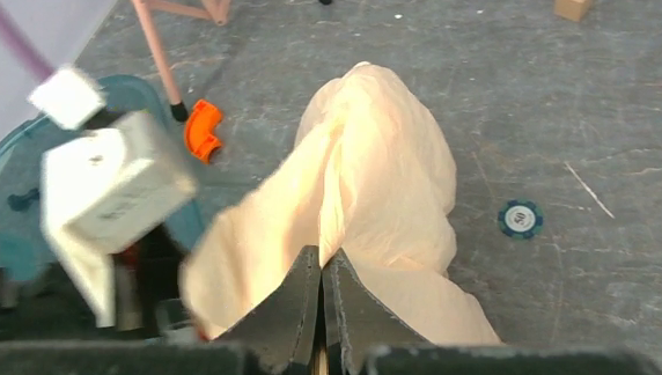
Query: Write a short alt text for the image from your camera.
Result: A robot gripper holds a pale peach cloth above a grey floor with a few small items scattered around.
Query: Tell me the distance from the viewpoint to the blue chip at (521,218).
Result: 47.7 centimetres.
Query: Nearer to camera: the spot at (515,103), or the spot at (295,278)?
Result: The spot at (295,278).
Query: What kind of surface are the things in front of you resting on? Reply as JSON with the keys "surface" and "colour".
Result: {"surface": "floor with a marbled, stone-like look", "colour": "grey"}
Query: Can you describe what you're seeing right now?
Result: I see my gripper at a piece of pale peach fabric over a grey marbled floor, with an orange curved piece, a round chip and a bluish see-through container nearby, and a blurry white device on the left.
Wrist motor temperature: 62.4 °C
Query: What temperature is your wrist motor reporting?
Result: My wrist motor is reporting 62.4 °C.
